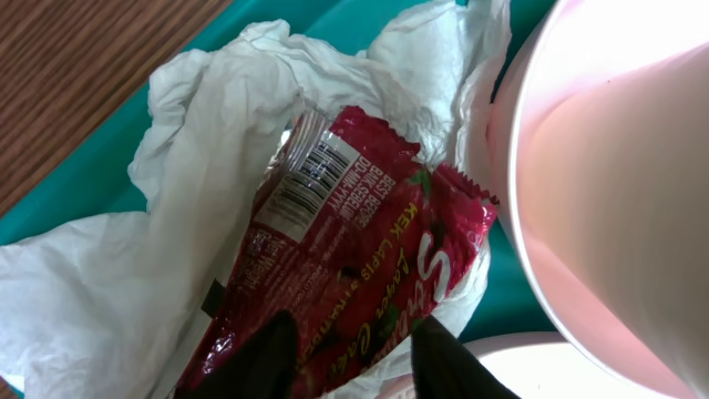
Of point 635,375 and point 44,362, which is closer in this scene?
point 635,375

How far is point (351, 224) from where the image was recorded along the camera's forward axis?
0.099 meters

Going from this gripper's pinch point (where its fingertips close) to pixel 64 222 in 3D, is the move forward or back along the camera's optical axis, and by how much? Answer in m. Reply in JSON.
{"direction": "forward", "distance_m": 0.018}

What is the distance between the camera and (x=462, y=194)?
0.083 meters

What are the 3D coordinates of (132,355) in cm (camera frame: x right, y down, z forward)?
(-6.5, 4.5, 10.4)

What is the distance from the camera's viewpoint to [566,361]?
117 mm

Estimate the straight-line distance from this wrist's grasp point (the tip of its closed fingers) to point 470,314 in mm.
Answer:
33

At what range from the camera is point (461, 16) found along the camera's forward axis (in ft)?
0.330

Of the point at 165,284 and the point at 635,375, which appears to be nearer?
the point at 635,375

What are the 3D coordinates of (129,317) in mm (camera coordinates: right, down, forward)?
(-68, 35, 107)

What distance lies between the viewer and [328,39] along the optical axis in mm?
113

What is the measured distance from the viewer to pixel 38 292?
106mm

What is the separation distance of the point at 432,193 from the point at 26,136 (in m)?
0.136

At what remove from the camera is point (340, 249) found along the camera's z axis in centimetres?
9.9

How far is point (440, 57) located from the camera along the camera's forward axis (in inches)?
3.87

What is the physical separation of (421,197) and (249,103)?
1.98 inches

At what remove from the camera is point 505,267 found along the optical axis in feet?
0.421

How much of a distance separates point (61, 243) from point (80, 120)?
0.136 ft

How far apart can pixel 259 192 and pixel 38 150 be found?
0.087m

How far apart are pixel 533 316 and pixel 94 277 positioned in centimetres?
14.8

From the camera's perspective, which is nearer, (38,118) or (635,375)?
(635,375)

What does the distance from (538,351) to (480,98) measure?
79 mm

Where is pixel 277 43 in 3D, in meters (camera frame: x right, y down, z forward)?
(-0.021, -0.042, 0.096)

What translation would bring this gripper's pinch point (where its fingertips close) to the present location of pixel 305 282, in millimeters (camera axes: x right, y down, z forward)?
(-13, -11, 4)

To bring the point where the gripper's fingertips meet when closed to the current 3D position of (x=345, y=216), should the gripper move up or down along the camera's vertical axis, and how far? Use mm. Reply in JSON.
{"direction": "up", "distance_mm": 29}
